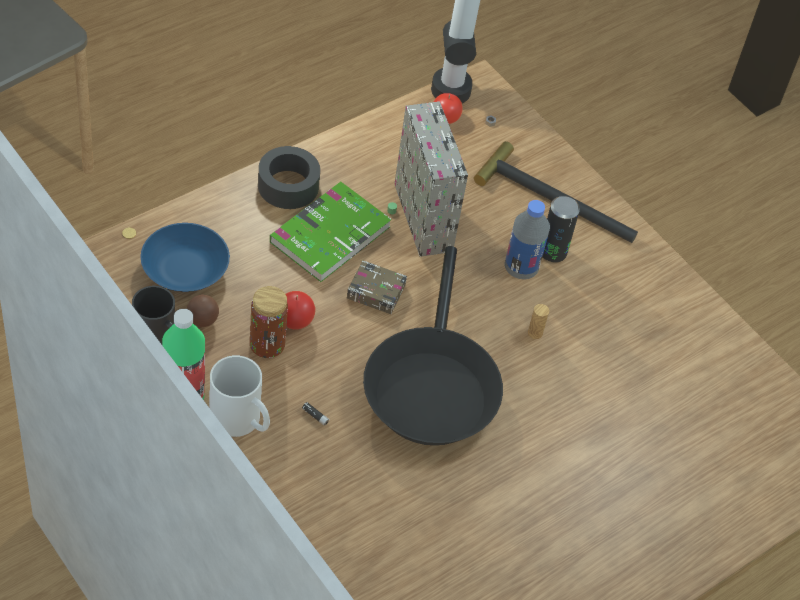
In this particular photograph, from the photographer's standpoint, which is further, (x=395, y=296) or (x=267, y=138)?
(x=267, y=138)

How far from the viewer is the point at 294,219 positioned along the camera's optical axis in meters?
3.02

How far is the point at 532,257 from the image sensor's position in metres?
2.97

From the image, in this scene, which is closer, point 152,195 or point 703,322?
point 703,322

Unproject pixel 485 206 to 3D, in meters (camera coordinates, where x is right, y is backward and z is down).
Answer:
(0.162, -3.114, -0.177)

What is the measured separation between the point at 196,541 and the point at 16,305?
60.1cm

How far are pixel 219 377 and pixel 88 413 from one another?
0.797 ft

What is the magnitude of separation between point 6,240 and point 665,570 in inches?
47.92

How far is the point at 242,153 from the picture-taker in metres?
4.28

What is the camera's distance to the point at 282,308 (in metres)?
2.75

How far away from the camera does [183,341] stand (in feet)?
8.63

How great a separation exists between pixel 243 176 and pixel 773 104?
6.550 ft

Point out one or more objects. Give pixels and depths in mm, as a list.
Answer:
- box [430,178]: 2869 mm
- bowl [185,257]: 2962 mm

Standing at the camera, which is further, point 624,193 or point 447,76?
point 624,193

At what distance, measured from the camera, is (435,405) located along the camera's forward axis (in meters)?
2.82

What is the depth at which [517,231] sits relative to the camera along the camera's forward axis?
293.0 centimetres

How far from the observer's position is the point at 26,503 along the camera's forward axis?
3.59 meters

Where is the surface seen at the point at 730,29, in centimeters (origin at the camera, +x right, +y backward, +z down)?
(95.8, -476.3, -78.4)
